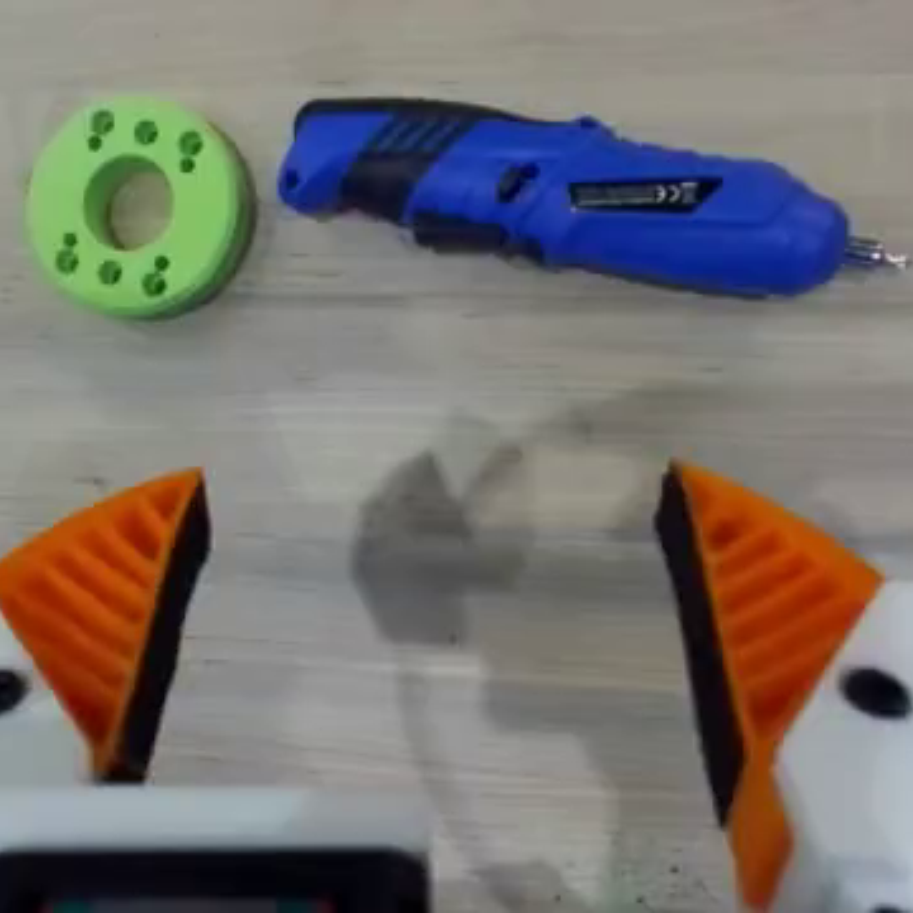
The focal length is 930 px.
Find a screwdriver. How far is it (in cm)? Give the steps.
Position in the image: (564, 194)
Opposite edges: (582, 266), (604, 126)
Size in the image = √((604 − 582)² + (266 − 126)²) = 142 px
Actual size ≈ 4.9 cm
Distance from the camera = focal length × actual size ÷ size in the image = 930 × 4.9 ÷ 142 = 32.1 cm
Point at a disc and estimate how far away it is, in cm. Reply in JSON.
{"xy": [140, 204], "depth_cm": 38.3}
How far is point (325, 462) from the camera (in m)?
0.373
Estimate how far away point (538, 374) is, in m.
0.361
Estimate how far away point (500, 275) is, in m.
0.363
